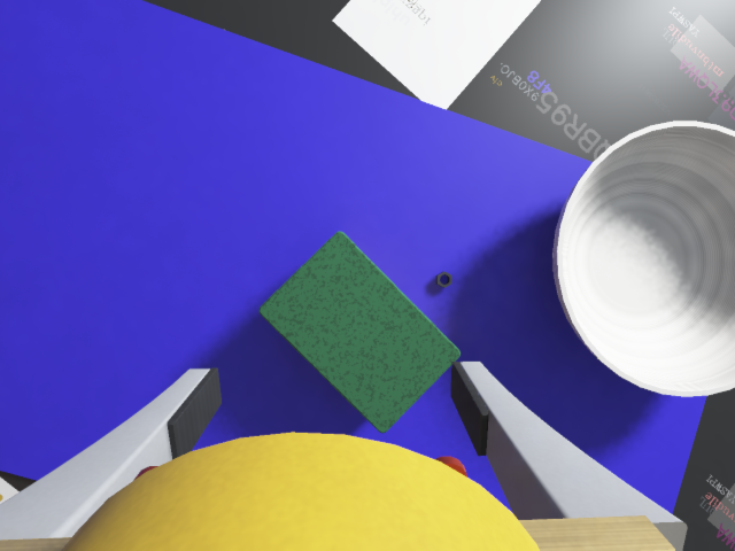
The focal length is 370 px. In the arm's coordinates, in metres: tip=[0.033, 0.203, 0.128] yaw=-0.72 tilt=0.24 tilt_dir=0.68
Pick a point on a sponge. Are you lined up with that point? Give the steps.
Sponge: at (360, 332)
Spot straight below the gripper: (339, 333)
Gap right in the picture ≈ 0.011 m
Gap up in the picture ≈ 0.001 m
Picture right, in the arm's axes = (cos(yaw), sin(yaw)) = (cos(-0.72), sin(-0.72)) = (0.752, -0.659)
Picture up, in the arm's axes = (-sin(yaw), cos(yaw)) = (0.659, 0.752)
Move = gap right * picture right + gap up * picture up = 0.011 * (0.752, -0.659) + 0.001 * (0.659, 0.752) = (0.009, -0.006) m
New position = tip + move = (0.033, 0.203) + (0.009, -0.006) = (0.042, 0.197) m
Distance to move = sqrt(0.009^2 + (-0.006)^2) = 0.011 m
Lined up (within 0.02 m)? 0.011 < 0.02, so yes
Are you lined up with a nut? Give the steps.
Nut: at (449, 279)
Spot straight below the gripper: (339, 333)
Gap right in the picture ≈ 0.073 m
Gap up in the picture ≈ 0.029 m
Picture right, in the arm's axes = (cos(yaw), sin(yaw)) = (cos(-0.72), sin(-0.72)) = (0.752, -0.659)
Picture up, in the arm's axes = (-sin(yaw), cos(yaw)) = (0.659, 0.752)
Move = gap right * picture right + gap up * picture up = 0.073 * (0.752, -0.659) + 0.029 * (0.659, 0.752) = (0.074, -0.026) m
New position = tip + move = (0.033, 0.203) + (0.074, -0.026) = (0.107, 0.177) m
Distance to move = sqrt(0.074^2 + (-0.026)^2) = 0.078 m
Lined up (within 0.02 m)? 0.078 >= 0.02, so no
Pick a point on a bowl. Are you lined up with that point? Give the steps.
Bowl: at (655, 258)
Spot straight below the gripper: (339, 333)
Gap right in the picture ≈ 0.218 m
Gap up in the picture ≈ 0.041 m
Picture right, in the arm's axes = (cos(yaw), sin(yaw)) = (cos(-0.72), sin(-0.72)) = (0.752, -0.659)
Picture up, in the arm's axes = (-sin(yaw), cos(yaw)) = (0.659, 0.752)
Move = gap right * picture right + gap up * picture up = 0.218 * (0.752, -0.659) + 0.041 * (0.659, 0.752) = (0.191, -0.113) m
New position = tip + move = (0.033, 0.203) + (0.191, -0.113) = (0.224, 0.090) m
Distance to move = sqrt(0.191^2 + (-0.113)^2) = 0.222 m
Lined up (within 0.02 m)? 0.222 >= 0.02, so no
